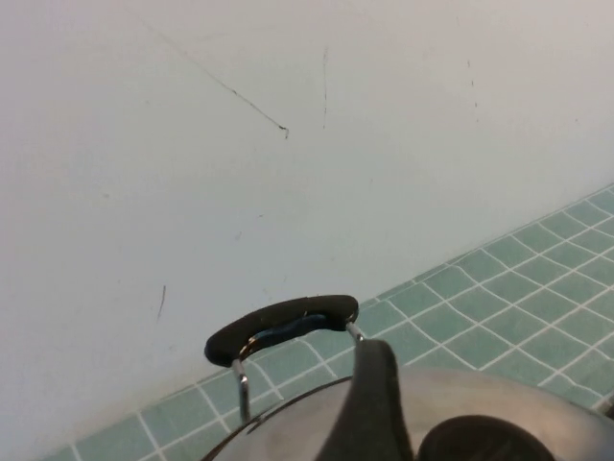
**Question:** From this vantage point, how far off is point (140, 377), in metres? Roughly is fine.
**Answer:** 0.48 m

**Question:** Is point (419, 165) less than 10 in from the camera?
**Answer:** No

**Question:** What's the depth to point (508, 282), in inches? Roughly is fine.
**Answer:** 26 in

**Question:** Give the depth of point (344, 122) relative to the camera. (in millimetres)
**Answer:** 504 mm

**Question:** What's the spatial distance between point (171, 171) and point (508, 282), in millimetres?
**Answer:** 424 mm

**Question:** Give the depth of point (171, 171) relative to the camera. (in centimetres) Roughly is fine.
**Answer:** 43 cm

